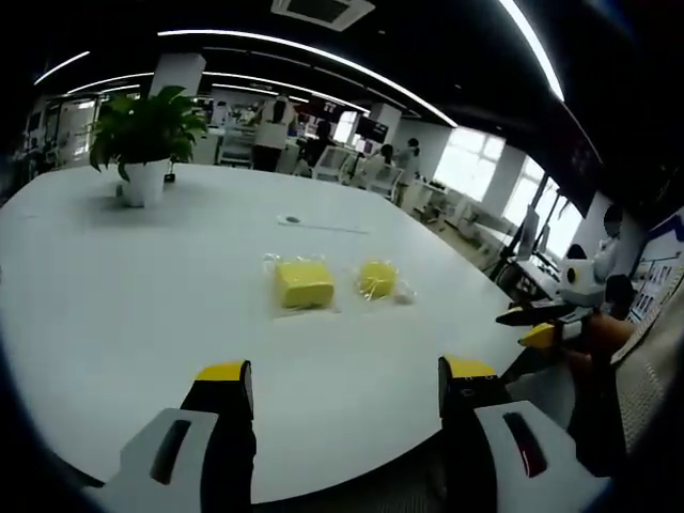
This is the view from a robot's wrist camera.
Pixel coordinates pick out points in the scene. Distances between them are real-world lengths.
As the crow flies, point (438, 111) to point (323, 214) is 5.45 meters.
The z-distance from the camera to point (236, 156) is 2.61 meters.
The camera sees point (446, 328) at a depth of 0.43 meters.
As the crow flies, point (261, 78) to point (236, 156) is 4.09 meters.
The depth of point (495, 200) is 4.21 meters.
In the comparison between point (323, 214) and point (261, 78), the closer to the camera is point (323, 214).
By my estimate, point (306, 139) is 3.34 meters from the camera.
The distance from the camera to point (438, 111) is 4.34 meters.
